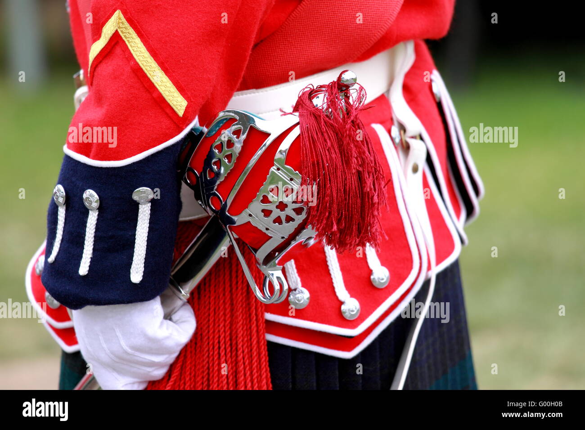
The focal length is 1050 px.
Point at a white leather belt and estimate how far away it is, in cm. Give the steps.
Position in the image: (290, 91)
Edge pixels: (181, 190), (411, 42)
Size in the image = √((411 − 181)² + (190 − 42)²) = 274 px
True size ≈ 26.6 cm
Distance = focal length × true size ÷ size in the image = 1050 × 26.6 ÷ 274 = 101.9 cm
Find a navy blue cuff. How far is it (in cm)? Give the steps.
Position in the image: (113, 231)
Edge pixels: (70, 307), (179, 141)
Size in the image = √((179 − 70)² + (307 − 141)²) = 199 px
True size ≈ 17.6 cm
Distance = focal length × true size ÷ size in the image = 1050 × 17.6 ÷ 199 = 92.9 cm
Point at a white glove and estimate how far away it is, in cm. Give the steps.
Position in the image: (132, 341)
Edge pixels: (82, 351), (194, 328)
Size in the image = √((194 − 82)² + (351 − 328)²) = 114 px
True size ≈ 10.5 cm
Distance = focal length × true size ÷ size in the image = 1050 × 10.5 ÷ 114 = 96.7 cm
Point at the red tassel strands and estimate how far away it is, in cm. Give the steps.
Position in the image: (341, 165)
Edge pixels: (327, 85), (353, 248)
Size in the image = √((353 − 327)² + (248 − 85)²) = 165 px
True size ≈ 14.4 cm
Distance = focal length × true size ÷ size in the image = 1050 × 14.4 ÷ 165 = 91.6 cm
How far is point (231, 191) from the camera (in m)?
0.932
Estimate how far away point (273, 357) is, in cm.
103.1
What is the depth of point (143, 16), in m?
0.903
